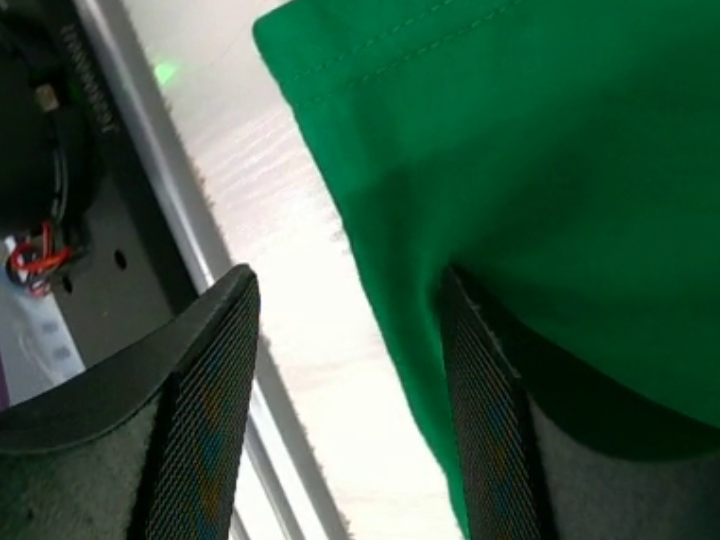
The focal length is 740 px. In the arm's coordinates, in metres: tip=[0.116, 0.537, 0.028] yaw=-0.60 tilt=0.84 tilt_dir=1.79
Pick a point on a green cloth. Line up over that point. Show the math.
Green cloth: pixel (641, 78)
Going straight down, the gripper lands at: (380, 261)
Offset right in the image: about 0.050 m
Offset up in the image: about 0.047 m
Image right, in the arm's axes = (cos(yaw), sin(yaw)) = (cos(-0.60), sin(-0.60)) = (0.825, -0.565)
Image up, in the arm's axes = (-sin(yaw), cos(yaw)) = (0.565, 0.825)
Move = offset right * image right + offset up * image up = 0.050 * (0.825, -0.565) + 0.047 * (0.565, 0.825) = (0.068, 0.011) m
New position = tip + move = (0.116, 0.537) + (0.068, 0.011) = (0.184, 0.548) m
Distance to move = sqrt(0.068^2 + 0.011^2) = 0.069 m
Already lined up (within 0.02 m)? 0.069 >= 0.02, so no
